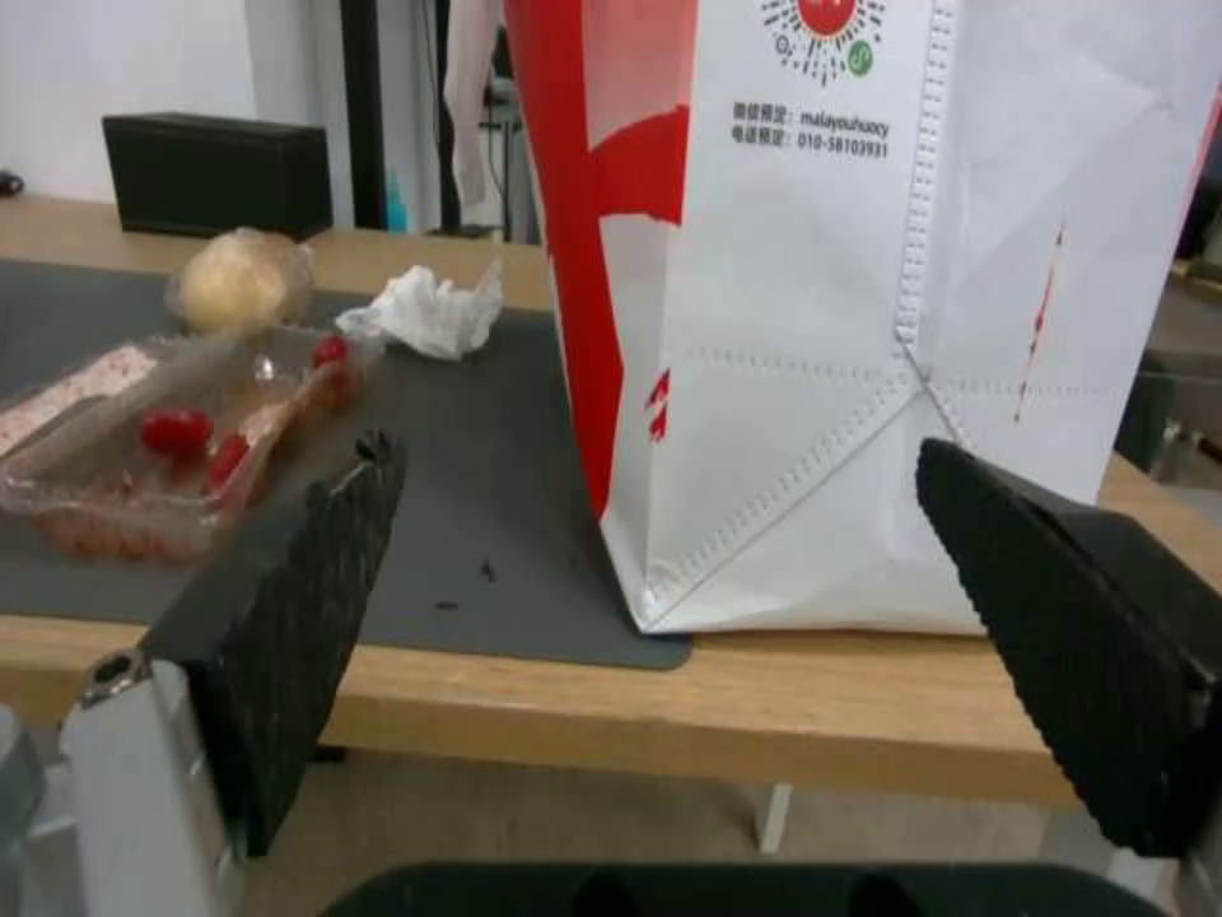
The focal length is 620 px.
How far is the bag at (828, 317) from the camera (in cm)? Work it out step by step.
Physical size ~ 25.3 cm
Edges: (556, 317), (1153, 317)
Size in pixels = 1153 - 556 = 597 px
Depth = focal length * physical size / size in pixels = 620 * 25.3 / 597 = 26.3 cm
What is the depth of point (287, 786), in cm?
8.6
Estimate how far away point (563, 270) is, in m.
0.28
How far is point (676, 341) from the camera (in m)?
0.25
